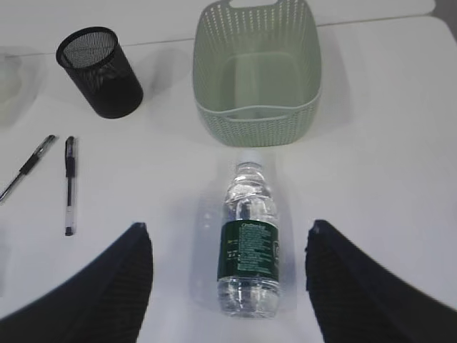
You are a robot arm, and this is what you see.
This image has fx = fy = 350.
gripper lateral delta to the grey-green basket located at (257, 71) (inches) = right: 2.2
